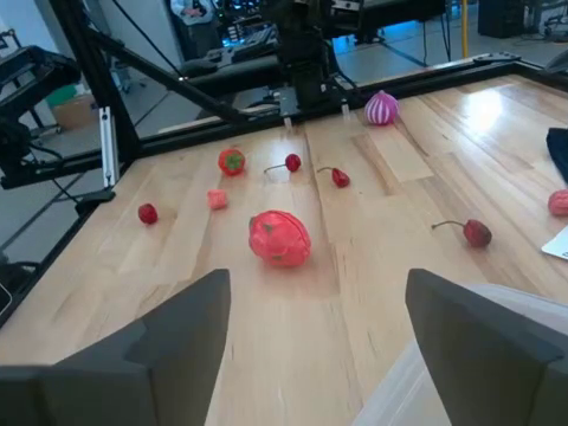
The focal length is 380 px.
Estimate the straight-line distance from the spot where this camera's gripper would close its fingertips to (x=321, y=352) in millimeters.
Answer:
175

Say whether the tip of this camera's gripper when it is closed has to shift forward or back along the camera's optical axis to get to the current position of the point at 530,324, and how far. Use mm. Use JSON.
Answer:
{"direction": "back", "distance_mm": 38}

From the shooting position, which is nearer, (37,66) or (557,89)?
(557,89)

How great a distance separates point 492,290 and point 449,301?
0.155m

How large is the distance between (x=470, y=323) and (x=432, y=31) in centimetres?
374.5

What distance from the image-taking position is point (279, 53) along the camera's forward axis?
0.661m

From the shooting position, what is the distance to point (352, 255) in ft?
1.149

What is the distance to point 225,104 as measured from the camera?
71.3 cm

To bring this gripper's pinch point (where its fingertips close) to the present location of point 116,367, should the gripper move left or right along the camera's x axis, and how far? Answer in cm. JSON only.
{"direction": "left", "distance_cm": 3.6}

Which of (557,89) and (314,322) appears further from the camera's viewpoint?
(557,89)

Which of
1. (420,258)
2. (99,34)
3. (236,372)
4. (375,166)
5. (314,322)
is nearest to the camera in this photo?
(236,372)

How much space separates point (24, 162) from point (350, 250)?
28.36 inches

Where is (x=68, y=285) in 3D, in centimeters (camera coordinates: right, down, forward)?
(-23.4, 7.9, 41.5)

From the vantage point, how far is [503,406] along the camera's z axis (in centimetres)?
6.7

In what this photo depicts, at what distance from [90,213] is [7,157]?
307mm

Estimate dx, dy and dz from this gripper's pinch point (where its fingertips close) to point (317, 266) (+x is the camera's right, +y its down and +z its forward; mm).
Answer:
(19, 29, 238)

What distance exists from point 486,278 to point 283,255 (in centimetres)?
16.3

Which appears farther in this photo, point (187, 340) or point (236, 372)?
point (236, 372)

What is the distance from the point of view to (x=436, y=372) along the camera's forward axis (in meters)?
0.089

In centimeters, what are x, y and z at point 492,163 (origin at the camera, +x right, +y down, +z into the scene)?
(23.7, -5.6, 43.1)

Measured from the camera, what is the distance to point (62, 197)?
68.7cm

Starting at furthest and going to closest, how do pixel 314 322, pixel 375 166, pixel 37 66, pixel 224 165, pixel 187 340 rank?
pixel 37 66 → pixel 224 165 → pixel 375 166 → pixel 314 322 → pixel 187 340

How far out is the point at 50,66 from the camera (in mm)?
694

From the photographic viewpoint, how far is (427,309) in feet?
0.306

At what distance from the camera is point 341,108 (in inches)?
27.28

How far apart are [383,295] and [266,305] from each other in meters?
0.095

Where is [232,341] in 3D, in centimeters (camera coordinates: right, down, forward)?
(-3.9, 9.8, 29.3)
